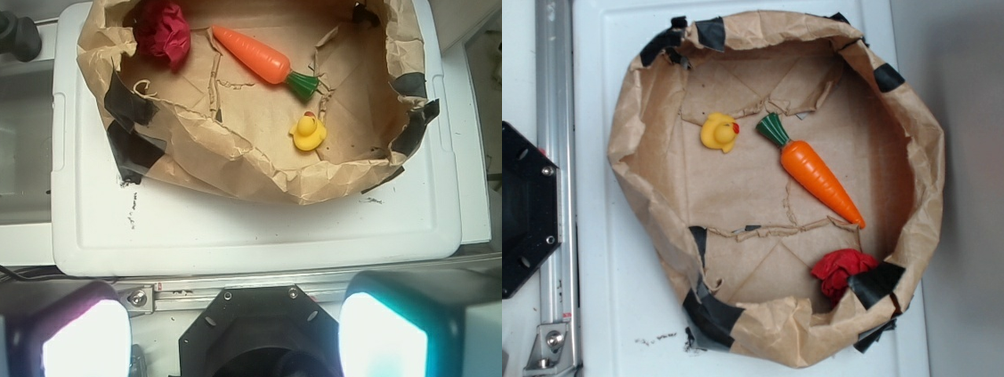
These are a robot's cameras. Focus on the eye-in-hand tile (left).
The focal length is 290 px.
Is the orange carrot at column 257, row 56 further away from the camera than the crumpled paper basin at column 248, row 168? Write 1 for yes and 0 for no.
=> 1
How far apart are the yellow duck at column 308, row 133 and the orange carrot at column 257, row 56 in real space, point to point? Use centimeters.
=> 9.2 centimeters.
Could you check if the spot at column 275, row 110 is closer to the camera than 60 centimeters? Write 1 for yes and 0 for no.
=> 1
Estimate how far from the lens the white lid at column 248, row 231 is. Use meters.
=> 0.297 meters.
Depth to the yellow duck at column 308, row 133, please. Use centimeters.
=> 28.6 centimeters.
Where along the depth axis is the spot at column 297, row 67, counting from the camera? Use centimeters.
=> 31.5 centimeters.
